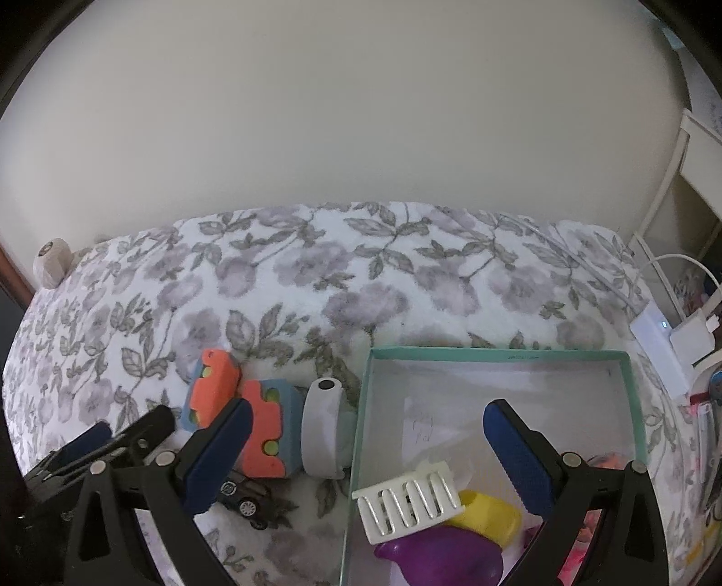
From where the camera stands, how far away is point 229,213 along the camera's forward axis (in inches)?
13.96

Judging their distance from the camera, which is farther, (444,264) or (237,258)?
(237,258)

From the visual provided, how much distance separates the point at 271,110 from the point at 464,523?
0.412 m

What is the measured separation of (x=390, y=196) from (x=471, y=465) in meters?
0.312

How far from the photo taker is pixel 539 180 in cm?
30.1

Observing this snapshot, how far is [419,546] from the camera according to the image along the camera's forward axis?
0.298ft

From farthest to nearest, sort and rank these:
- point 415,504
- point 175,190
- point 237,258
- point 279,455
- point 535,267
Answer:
point 175,190 → point 237,258 → point 535,267 → point 279,455 → point 415,504

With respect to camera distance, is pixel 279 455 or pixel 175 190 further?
pixel 175 190

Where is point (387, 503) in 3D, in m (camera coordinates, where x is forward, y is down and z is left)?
(0.106, 0.100, -0.012)

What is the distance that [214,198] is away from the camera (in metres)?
0.360

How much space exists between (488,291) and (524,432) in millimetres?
187

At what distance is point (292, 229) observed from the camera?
12.35 inches

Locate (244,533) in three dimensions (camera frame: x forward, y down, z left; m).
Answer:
(0.126, 0.162, 0.083)

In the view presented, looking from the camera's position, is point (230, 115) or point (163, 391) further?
point (230, 115)

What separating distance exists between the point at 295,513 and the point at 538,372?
210 millimetres

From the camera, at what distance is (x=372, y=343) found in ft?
0.709

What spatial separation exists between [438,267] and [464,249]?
43 millimetres

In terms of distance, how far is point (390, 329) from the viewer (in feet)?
0.732

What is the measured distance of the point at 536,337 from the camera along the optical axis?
0.210 m

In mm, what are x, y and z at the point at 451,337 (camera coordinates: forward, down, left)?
(216, 35, -73)

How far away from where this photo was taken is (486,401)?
0.580 feet

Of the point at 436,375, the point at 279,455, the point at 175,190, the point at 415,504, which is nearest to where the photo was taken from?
the point at 415,504

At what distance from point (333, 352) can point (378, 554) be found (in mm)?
150
